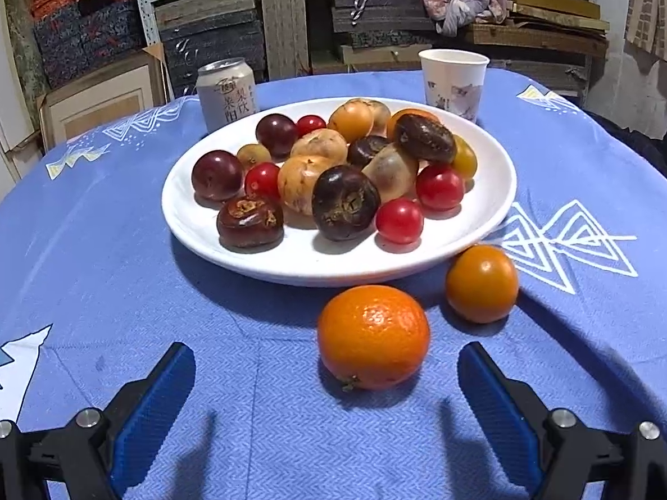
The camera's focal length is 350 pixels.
Camera distance of the paper cup at <453, 74> (centimeters)?

28.3

The orange at <372, 330> less wide than 3 centimeters?

No.

Out of the drink can at <225, 84> and the orange at <372, 330>, which one is the farther away?

drink can

